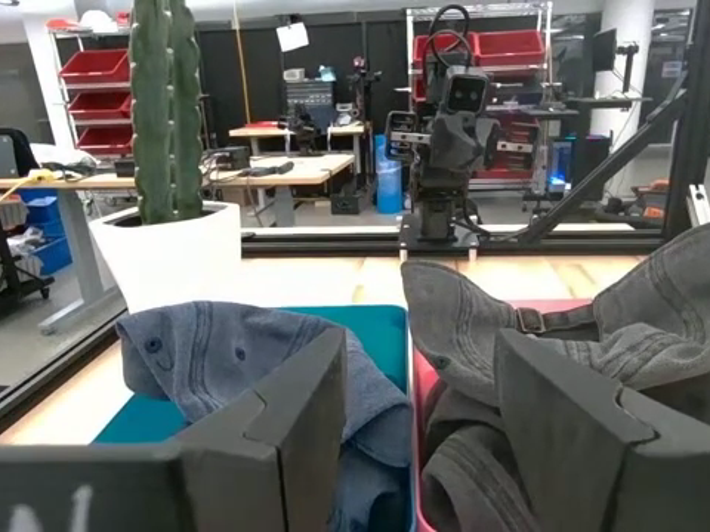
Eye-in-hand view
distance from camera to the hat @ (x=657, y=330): 242 mm
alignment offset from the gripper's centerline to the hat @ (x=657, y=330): right by 131 mm; down by 56 mm
